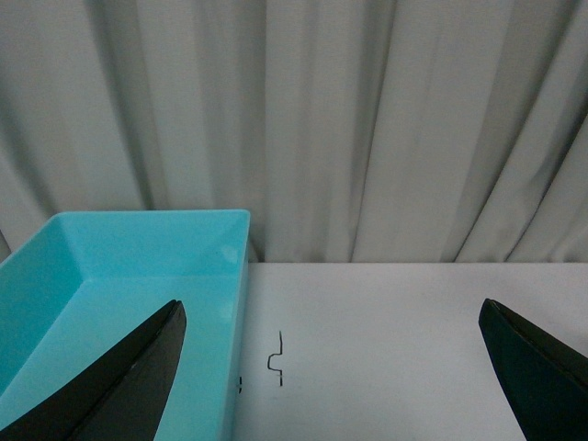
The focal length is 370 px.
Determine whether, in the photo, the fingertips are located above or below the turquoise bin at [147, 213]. below
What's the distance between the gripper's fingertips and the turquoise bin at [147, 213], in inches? 15.6 inches
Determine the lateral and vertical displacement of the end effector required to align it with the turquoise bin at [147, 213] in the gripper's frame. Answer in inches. 7.4 inches left; 5.6 inches down
